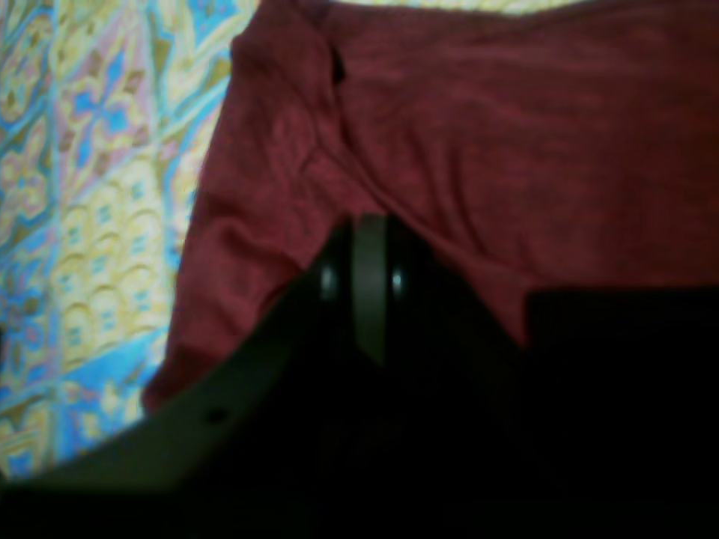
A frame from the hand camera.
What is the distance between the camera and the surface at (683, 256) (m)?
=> approx. 0.085 m
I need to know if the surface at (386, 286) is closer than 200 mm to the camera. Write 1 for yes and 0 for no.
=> 1
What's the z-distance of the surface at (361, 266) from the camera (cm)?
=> approx. 9.6 cm
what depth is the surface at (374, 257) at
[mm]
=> approx. 96 mm
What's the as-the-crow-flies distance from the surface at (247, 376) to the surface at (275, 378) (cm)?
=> approx. 0.5 cm
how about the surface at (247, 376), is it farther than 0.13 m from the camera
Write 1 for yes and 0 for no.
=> 0
